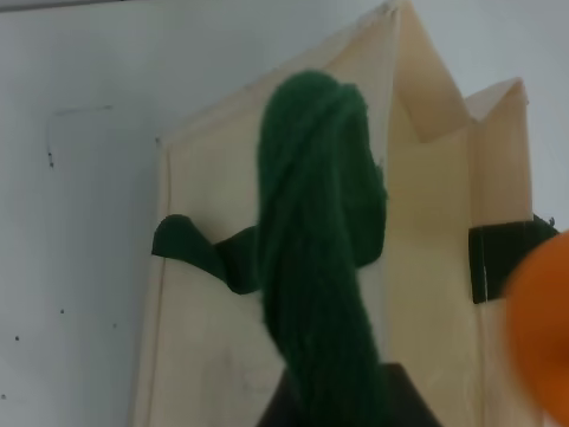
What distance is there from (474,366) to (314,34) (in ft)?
0.884

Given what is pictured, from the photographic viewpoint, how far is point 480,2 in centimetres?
56.1

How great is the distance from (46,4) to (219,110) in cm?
15.7

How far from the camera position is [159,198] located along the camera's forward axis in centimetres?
50.9

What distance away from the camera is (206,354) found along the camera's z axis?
0.472 meters

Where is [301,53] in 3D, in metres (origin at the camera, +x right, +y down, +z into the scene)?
(0.012, -0.117, 0.532)

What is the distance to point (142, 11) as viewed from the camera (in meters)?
0.545

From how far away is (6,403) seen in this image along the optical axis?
18.65 inches

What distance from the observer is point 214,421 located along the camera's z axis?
1.517 ft

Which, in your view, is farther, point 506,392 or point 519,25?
point 519,25

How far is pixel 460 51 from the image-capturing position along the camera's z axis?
1.806 feet

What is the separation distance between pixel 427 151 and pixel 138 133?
20.5 cm

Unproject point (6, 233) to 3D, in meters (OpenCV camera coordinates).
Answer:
(-0.188, 0.014, 0.501)

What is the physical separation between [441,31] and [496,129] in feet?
0.367

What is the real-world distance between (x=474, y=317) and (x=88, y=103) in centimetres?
30.9

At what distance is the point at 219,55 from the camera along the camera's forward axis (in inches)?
21.28

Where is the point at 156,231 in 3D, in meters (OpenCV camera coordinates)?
(-0.085, 0.012, 0.486)

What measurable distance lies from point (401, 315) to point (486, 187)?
0.103 metres

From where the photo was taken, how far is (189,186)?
1.618 ft

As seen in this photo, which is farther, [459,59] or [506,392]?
[459,59]
